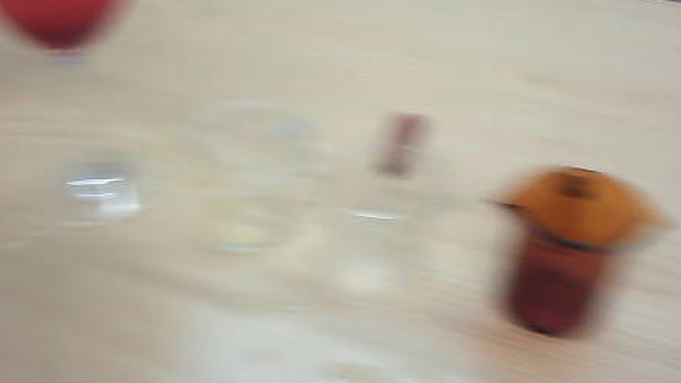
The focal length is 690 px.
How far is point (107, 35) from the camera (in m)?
0.576
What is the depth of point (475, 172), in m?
0.428
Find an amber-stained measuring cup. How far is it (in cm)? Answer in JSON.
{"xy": [579, 215], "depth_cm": 32.8}
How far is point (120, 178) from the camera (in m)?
0.413
